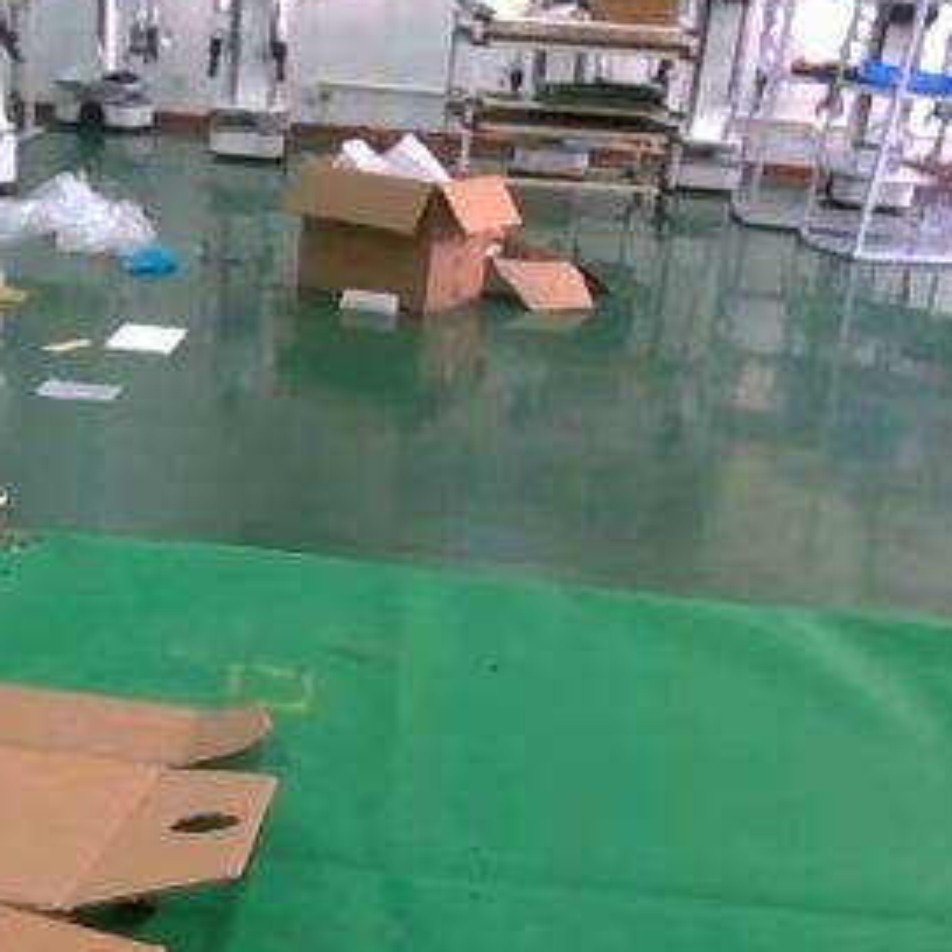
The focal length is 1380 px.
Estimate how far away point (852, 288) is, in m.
4.621
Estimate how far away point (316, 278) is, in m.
4.231
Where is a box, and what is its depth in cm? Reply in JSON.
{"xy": [397, 236], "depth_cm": 405.6}
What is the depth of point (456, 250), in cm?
413.1
